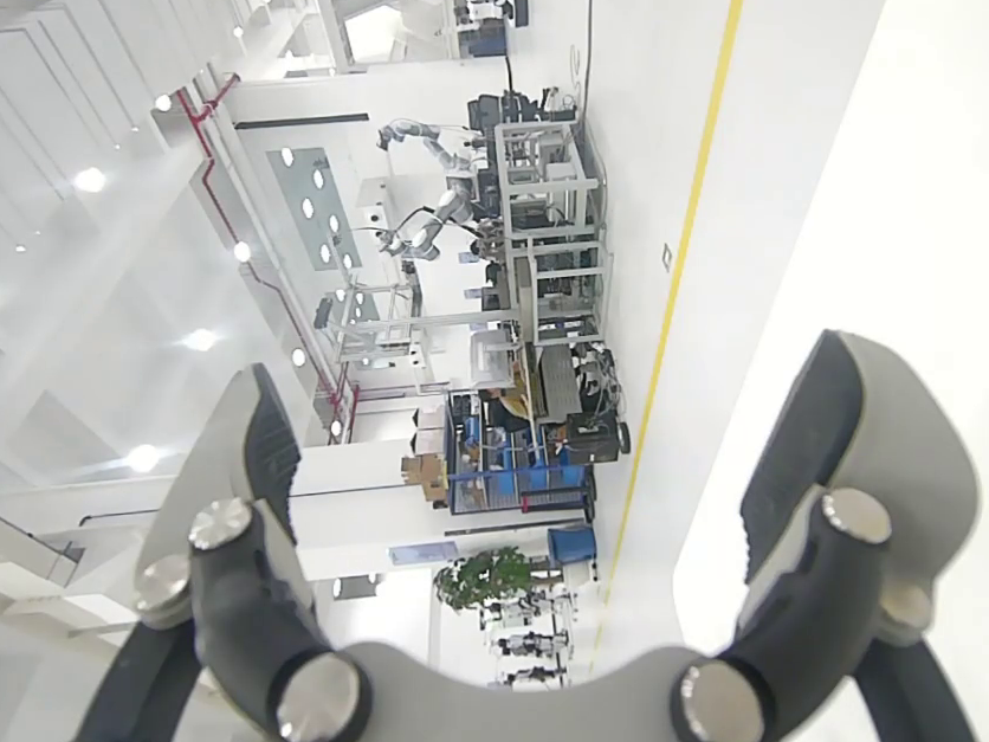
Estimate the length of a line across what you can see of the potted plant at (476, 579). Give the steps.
Real size ≈ 108.6 cm
Opposite edges: (435, 590), (530, 565)
Size in the image = √((530 - 435)² + (590 - 565)²) = 98 px
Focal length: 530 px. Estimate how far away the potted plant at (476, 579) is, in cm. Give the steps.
Depth = focal length × real size / size in the image = 530 × 108.6 / 98 = 587.3 cm
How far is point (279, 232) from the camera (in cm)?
672.8
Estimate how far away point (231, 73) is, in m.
6.031
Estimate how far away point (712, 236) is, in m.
2.232
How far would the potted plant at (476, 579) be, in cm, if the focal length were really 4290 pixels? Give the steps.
Depth = focal length × real size / size in the image = 4290 × 108.6 / 98 = 4754.0 cm
